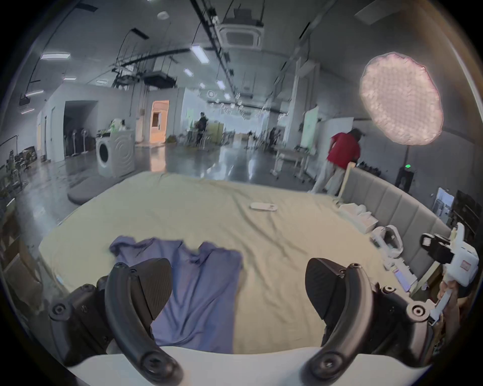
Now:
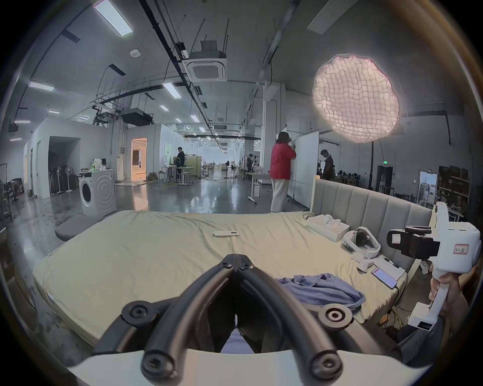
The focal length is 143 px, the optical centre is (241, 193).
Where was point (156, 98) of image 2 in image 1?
[181, 62]
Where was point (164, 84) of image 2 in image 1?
[192, 47]
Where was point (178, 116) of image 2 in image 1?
[203, 82]
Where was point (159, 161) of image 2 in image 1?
[180, 124]
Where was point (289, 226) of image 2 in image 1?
[322, 209]
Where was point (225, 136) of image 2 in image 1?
[249, 106]
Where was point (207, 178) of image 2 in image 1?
[227, 145]
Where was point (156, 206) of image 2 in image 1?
[174, 169]
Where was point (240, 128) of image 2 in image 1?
[267, 100]
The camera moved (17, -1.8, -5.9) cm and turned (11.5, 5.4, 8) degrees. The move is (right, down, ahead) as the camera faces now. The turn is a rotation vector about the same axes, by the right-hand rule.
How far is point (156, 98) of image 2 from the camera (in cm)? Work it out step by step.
Same point in image 1: (181, 62)
Lens distortion: too large to triangulate
Depth by eye: about 547.7 cm
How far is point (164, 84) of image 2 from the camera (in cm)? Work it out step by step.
Same point in image 1: (192, 47)
Lens distortion: too large to triangulate
Depth by eye: about 305.3 cm
